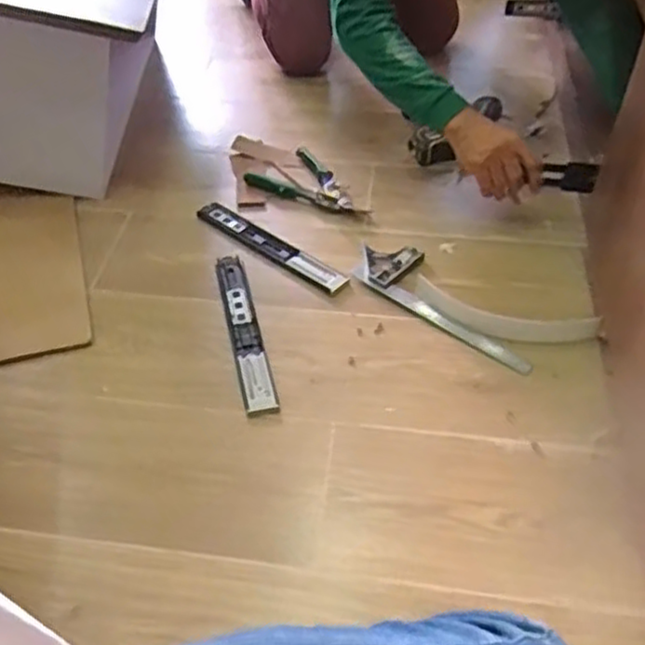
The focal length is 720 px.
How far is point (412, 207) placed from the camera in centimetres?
125.7

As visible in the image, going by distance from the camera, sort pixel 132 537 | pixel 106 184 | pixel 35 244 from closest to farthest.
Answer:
1. pixel 132 537
2. pixel 35 244
3. pixel 106 184

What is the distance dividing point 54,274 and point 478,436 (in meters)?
0.682

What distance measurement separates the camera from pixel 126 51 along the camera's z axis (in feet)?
5.324

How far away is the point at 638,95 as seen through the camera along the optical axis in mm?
943

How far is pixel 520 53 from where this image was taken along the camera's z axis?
76.32 inches

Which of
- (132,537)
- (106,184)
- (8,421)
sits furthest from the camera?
(106,184)

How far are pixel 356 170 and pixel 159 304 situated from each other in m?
0.481

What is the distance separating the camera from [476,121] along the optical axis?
45.29 inches

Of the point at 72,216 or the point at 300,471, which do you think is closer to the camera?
the point at 300,471

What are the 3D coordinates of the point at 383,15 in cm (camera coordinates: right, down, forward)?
(10.0, -50.0, 118.7)

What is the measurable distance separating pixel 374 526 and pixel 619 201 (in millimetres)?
541

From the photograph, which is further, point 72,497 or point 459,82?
point 459,82

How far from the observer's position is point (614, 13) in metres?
1.255

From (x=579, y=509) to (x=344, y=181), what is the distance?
2.308 feet

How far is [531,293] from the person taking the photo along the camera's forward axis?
1.078m

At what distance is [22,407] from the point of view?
3.015 ft

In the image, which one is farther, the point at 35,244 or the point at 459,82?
the point at 459,82

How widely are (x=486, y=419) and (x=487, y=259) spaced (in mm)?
325

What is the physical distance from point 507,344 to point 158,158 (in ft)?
2.669

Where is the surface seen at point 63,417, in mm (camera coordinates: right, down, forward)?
(-328, 120, 898)

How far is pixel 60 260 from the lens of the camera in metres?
1.133

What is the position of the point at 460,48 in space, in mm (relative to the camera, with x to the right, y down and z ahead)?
(334, -665, 1778)
